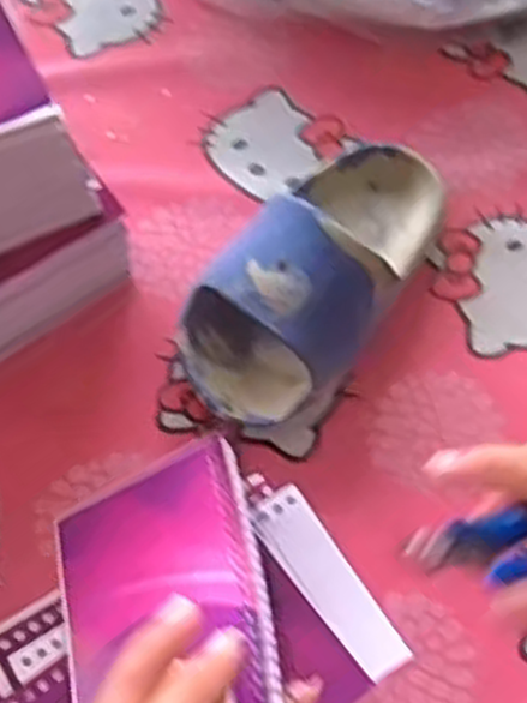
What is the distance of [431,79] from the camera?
570 millimetres

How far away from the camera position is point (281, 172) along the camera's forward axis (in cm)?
53.6

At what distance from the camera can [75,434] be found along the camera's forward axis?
0.464m

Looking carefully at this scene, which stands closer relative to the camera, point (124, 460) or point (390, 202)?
point (124, 460)

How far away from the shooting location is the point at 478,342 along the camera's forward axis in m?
0.496

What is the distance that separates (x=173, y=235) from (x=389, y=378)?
13.7 cm

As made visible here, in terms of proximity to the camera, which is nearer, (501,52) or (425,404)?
(425,404)

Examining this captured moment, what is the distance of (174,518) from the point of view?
0.367 m

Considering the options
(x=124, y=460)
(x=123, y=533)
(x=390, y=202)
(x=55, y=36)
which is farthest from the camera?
(x=55, y=36)

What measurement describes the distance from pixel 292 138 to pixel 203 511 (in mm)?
263

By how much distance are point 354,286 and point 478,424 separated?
94 millimetres

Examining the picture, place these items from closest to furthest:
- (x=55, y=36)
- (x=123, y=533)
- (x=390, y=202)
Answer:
(x=123, y=533)
(x=390, y=202)
(x=55, y=36)

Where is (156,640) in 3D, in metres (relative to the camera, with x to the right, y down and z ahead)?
(-0.031, 0.083, 0.274)

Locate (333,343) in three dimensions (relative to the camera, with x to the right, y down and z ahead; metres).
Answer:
(0.032, -0.004, 0.449)

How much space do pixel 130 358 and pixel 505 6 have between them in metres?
0.284

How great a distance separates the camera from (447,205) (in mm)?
533

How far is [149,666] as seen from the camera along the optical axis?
267mm

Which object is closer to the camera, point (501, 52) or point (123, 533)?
point (123, 533)

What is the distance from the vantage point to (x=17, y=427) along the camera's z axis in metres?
0.463

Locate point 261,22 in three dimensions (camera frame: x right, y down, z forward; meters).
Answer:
(-0.002, -0.195, 0.573)

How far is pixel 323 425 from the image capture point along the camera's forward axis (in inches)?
18.57

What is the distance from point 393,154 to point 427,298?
0.264 feet

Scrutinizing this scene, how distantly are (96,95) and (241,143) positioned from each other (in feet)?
0.296
